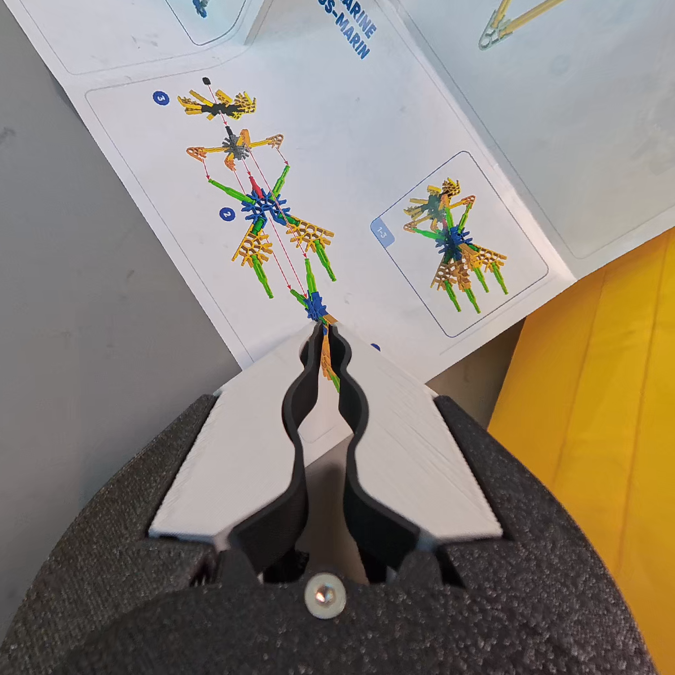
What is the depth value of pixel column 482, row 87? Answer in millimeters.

Roughly 160 millimeters from the viewpoint.

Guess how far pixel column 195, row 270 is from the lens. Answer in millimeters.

Maybe 154 millimeters.

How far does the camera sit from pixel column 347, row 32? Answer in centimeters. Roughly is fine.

Roughly 17 centimeters.

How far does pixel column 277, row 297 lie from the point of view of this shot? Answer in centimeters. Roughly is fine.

It's 16 centimeters away.

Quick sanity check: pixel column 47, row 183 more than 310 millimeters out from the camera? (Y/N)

N

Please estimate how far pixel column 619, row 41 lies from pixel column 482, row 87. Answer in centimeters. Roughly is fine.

I get 4 centimeters.

